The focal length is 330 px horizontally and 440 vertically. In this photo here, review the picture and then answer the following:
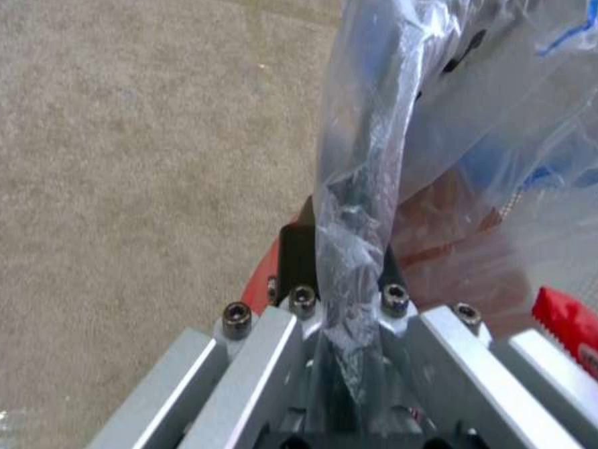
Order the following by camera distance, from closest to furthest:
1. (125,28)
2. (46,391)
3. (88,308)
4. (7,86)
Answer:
1. (46,391)
2. (88,308)
3. (7,86)
4. (125,28)

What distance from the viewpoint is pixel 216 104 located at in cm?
61.6

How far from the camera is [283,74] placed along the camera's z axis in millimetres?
715

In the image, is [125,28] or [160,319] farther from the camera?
[125,28]

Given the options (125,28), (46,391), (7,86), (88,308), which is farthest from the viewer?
(125,28)

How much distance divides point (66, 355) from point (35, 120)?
0.27m

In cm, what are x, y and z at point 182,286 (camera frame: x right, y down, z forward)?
(-16.9, 6.7, 47.3)

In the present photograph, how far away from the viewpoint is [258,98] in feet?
2.17

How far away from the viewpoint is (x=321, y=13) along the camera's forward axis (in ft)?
2.81

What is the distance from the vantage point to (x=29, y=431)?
35.6 cm

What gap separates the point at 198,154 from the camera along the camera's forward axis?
562 mm

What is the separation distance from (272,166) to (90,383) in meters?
0.38

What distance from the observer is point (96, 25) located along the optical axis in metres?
0.58

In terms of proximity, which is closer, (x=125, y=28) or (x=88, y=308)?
(x=88, y=308)

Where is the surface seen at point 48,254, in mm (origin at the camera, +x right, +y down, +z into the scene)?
(-327, 29, 423)

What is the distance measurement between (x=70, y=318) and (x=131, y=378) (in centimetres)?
9.5

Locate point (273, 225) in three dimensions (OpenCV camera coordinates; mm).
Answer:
(-43, 2, 566)

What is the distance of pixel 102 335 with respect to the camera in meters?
0.41

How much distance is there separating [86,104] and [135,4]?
0.21 meters

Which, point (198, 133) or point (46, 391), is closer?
point (46, 391)

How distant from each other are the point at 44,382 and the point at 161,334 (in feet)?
0.42

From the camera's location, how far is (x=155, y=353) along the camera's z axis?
1.407 feet

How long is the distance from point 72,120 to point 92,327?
25.1 cm
